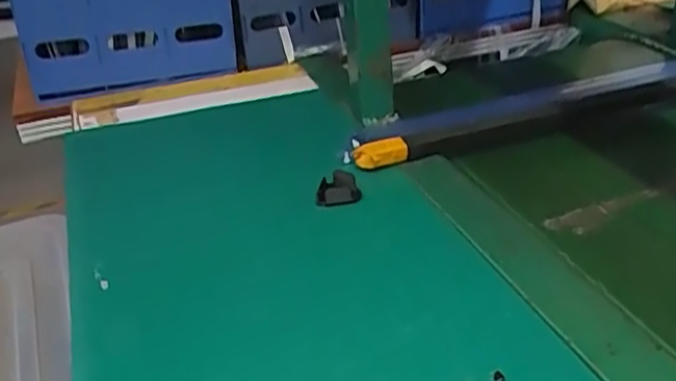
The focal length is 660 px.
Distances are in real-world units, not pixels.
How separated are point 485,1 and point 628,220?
1.727ft

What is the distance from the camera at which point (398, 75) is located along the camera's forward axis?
36.53 inches

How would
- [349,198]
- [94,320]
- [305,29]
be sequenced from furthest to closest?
[305,29]
[349,198]
[94,320]

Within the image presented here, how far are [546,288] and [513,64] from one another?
1.952ft

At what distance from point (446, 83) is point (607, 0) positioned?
0.312 meters

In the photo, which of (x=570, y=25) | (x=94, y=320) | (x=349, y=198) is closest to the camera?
(x=94, y=320)

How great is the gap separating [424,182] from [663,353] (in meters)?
0.270

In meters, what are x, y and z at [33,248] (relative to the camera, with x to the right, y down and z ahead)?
(-0.537, 0.102, 1.168)

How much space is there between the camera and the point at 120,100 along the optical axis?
2.620 ft

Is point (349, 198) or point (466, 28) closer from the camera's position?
point (349, 198)

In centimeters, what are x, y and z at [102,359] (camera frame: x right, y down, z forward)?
(-20.5, 14.7, 57.6)

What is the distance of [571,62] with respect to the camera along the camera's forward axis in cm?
100.3

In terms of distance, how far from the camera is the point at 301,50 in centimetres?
92.6

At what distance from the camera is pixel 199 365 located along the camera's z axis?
609mm

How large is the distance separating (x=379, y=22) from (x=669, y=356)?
0.428 m

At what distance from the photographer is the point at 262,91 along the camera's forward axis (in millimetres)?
803

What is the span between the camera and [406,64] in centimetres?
94.1

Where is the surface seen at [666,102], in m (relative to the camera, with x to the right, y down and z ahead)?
(0.362, -0.097, 0.731)

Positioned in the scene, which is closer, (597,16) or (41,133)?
(41,133)

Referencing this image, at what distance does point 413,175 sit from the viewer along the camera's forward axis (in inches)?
24.97

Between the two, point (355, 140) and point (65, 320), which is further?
point (65, 320)

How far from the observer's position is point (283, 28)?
89.2 centimetres

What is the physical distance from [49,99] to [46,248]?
42.4 cm
